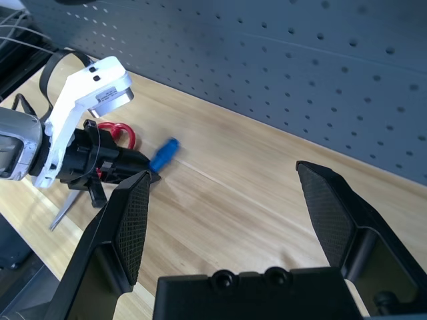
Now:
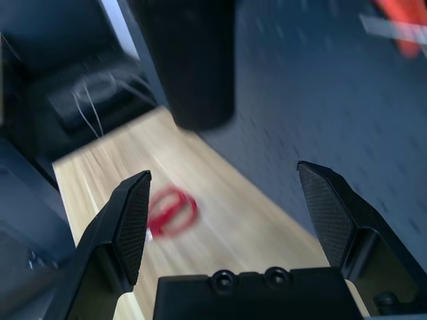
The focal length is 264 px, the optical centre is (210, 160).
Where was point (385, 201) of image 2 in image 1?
[320, 32]
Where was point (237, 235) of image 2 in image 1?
[186, 145]
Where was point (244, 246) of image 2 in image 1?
[196, 153]
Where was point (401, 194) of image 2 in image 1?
[334, 12]
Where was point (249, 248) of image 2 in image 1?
[202, 153]
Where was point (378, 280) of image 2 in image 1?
on the gripper
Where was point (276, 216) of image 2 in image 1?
[220, 115]
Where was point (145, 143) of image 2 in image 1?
[56, 89]
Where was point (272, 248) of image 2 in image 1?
[225, 145]
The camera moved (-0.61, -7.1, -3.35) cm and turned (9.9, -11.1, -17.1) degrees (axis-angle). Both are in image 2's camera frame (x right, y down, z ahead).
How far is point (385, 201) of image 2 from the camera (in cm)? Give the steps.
In image 1: (320, 32)
Lens distortion: small
With the camera's turn undone = (320, 32) rotated by (-9.9, 11.1, 17.1) degrees = (406, 119)
Parallax in y = 119 − 201 = -82 px
Pixels from centre = 119 − 160 = -41 px
Depth = (focal length × move down − pixels from centre × move ahead) ÷ parallax = (264 × (-7.1) − (-41) × (-3.35)) ÷ (-82) = (-1874.4 − 137.35) ÷ (-82) = -2011.75 ÷ (-82) = 24.5 cm
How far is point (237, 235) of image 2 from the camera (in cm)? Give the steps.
In image 1: (186, 145)
Lens distortion: small
With the camera's turn undone = (186, 145) rotated by (-9.9, 11.1, 17.1) degrees = (235, 191)
Parallax in y = 191 − 235 = -44 px
Pixels from centre = 191 − 160 = 31 px
Depth = (focal length × move down − pixels from centre × move ahead) ÷ parallax = (264 × (-7.1) − 31 × (-3.35)) ÷ (-44) = (-1874.4 − (-103.85)) ÷ (-44) = -1770.55 ÷ (-44) = 40.2 cm
